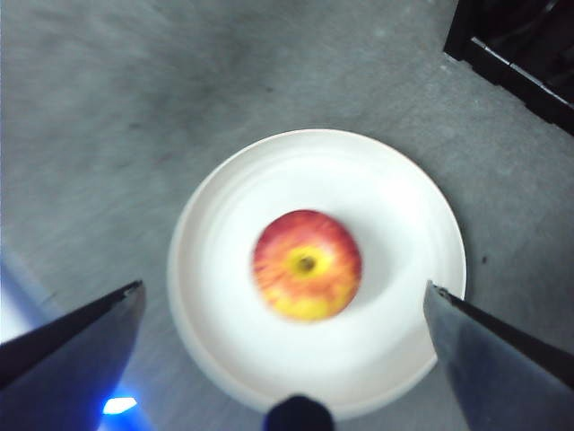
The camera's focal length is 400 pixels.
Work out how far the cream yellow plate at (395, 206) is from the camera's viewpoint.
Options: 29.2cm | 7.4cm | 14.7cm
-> 29.2cm
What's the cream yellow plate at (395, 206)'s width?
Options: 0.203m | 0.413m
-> 0.203m
